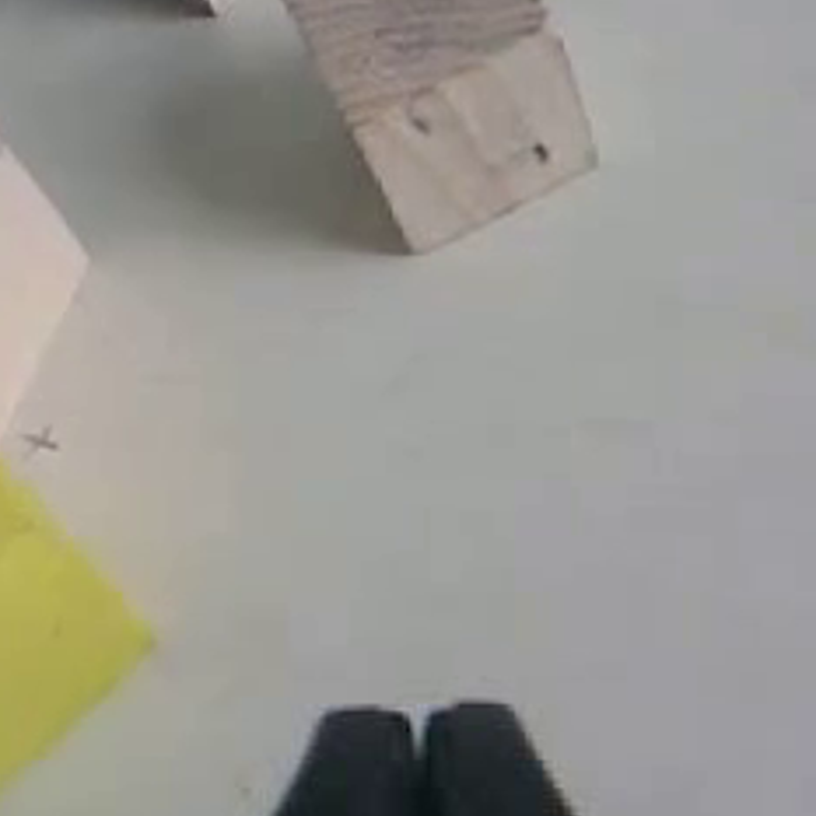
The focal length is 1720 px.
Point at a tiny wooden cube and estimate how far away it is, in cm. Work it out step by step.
Pixel: (439, 54)
Edges: (348, 122), (548, 22)
Size in the image = √((548 - 348)² + (122 - 22)²) = 224 px
True size ≈ 4.7 cm
Distance = focal length × true size / size in the image = 1720 × 4.7 / 224 = 36.1 cm
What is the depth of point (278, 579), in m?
0.371
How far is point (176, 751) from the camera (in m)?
0.357
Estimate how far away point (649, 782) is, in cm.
32.4
